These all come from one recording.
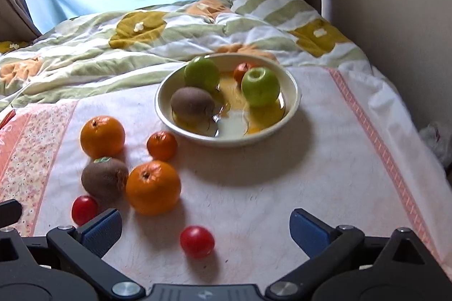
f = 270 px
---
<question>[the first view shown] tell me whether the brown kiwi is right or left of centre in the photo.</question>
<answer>left</answer>
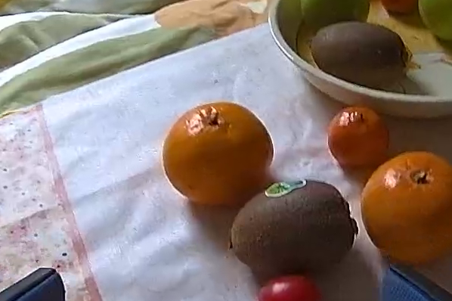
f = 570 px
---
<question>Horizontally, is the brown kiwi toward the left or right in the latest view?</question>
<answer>right</answer>
